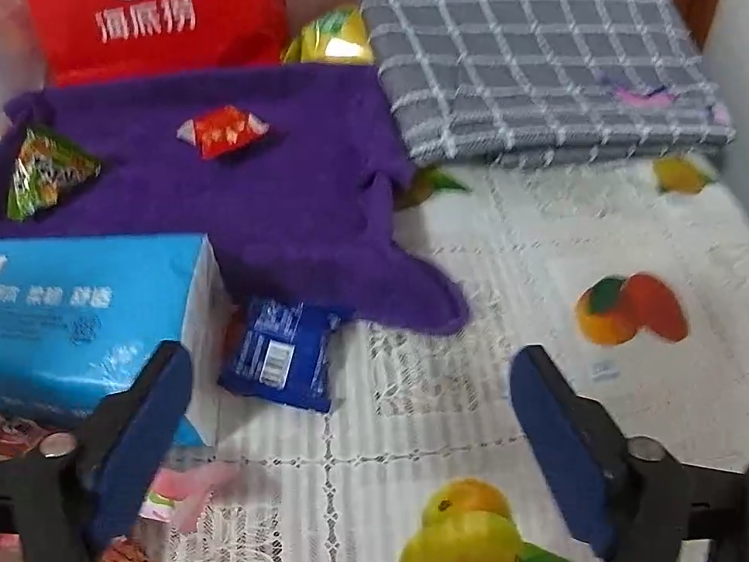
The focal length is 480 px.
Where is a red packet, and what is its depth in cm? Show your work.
Position in the image: (226, 129)
Edges: (190, 143), (258, 118)
Apparent span = sqrt((258 - 190)^2 + (143 - 118)^2) = 72 px
True span ≈ 5.5 cm
Distance from the camera = focal length * true span / apparent span = 480 * 5.5 / 72 = 36.7 cm
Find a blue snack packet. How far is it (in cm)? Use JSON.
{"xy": [278, 364], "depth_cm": 21.7}
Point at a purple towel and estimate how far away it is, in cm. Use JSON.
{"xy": [295, 214], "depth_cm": 30.7}
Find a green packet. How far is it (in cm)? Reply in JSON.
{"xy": [50, 165], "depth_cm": 29.9}
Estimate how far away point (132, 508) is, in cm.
6.8
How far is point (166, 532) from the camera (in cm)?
17.2
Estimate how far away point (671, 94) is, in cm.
36.1
